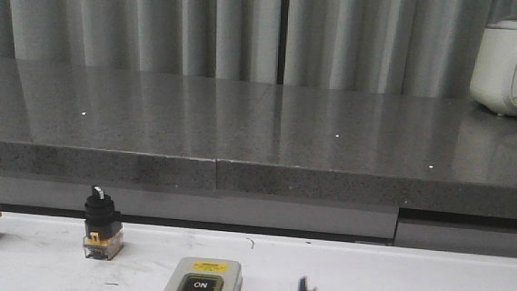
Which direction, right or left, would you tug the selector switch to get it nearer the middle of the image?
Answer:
Right.
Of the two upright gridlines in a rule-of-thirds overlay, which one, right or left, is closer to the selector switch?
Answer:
Left.
